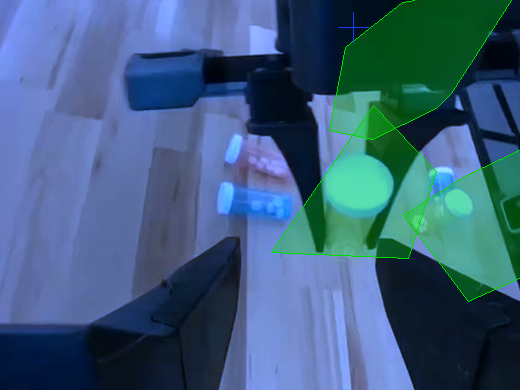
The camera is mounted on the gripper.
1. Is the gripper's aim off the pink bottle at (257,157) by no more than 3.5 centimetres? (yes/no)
no
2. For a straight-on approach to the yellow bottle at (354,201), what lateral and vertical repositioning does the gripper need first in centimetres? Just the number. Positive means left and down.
(-1.7, -0.6)
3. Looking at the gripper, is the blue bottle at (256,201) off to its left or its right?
left
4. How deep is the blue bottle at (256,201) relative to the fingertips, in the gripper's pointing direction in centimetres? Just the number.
19.7
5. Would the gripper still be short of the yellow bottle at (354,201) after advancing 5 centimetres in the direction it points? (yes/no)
no
